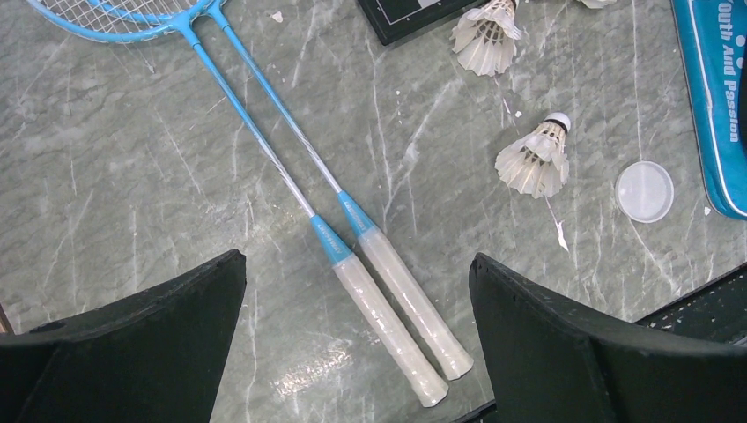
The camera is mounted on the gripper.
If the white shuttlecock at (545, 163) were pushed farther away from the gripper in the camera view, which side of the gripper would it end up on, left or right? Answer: right
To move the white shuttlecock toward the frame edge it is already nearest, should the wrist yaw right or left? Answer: left
